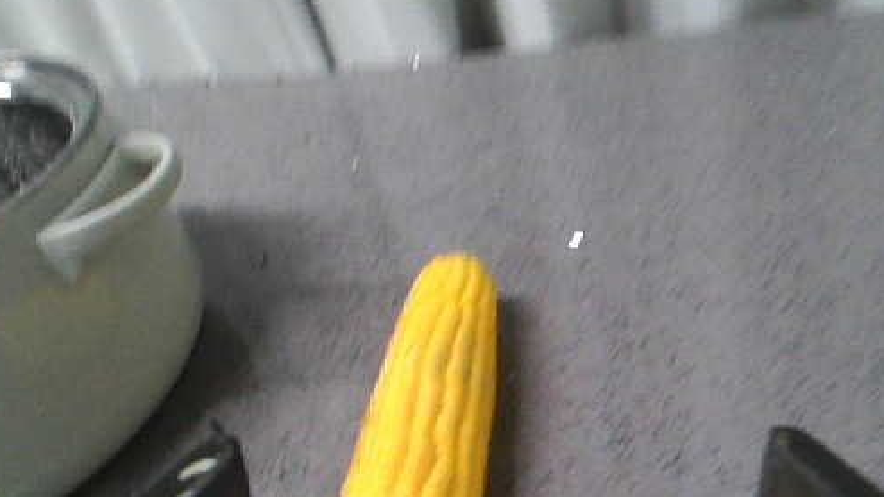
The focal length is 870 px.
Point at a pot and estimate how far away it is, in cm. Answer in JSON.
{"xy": [59, 277], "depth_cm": 33.5}
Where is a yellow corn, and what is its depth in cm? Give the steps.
Position in the image: (414, 483)
Edges: (367, 412), (489, 433)
Span in pixels = sqrt((489 - 367)^2 + (433 - 412)^2) = 124 px
Physical span: about 4.6 cm
Depth = focal length * physical span / span in pixels = 870 * 4.6 / 124 = 32.3 cm
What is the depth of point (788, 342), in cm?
37.7
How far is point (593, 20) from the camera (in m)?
0.692
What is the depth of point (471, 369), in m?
0.346
